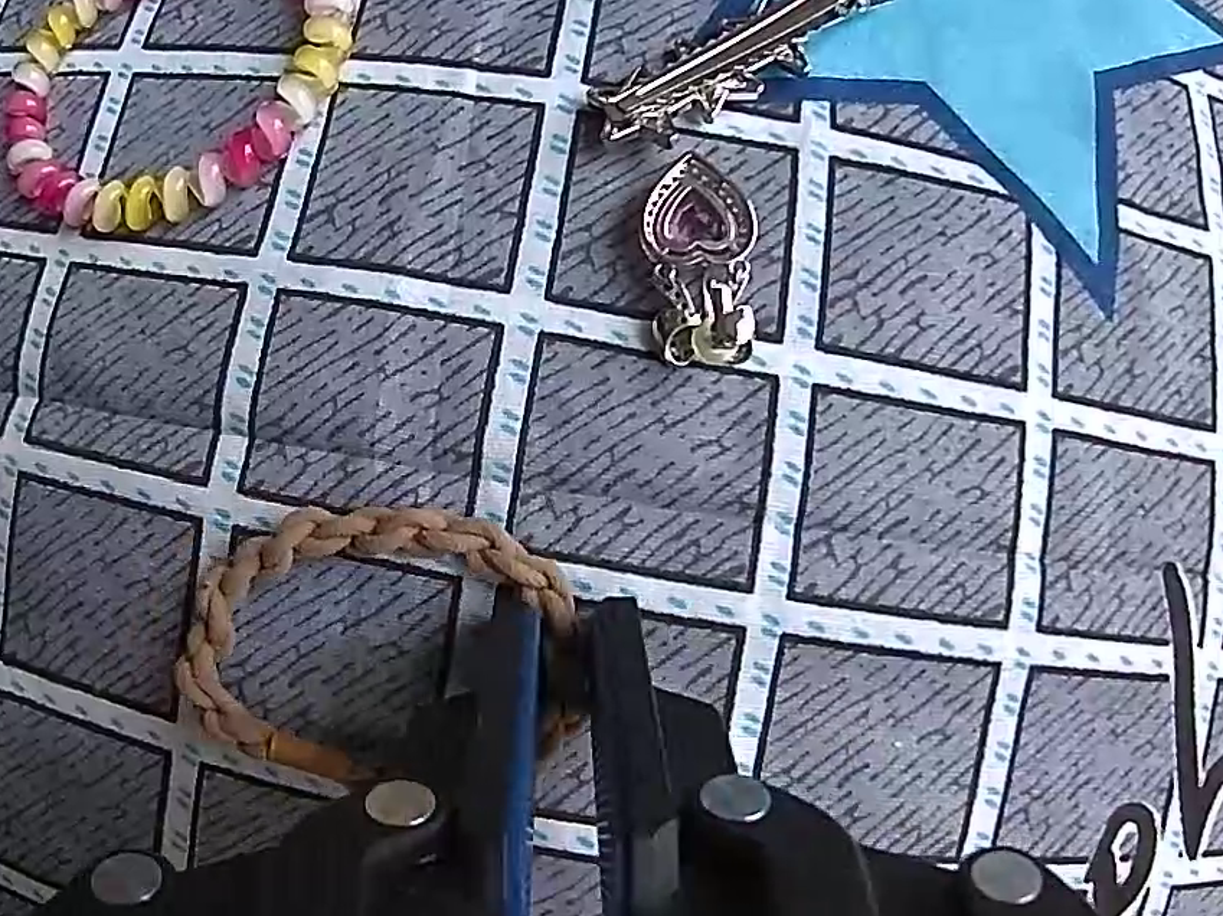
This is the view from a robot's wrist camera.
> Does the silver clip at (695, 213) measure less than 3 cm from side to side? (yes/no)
Yes.
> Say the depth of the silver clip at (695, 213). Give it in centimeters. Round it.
14
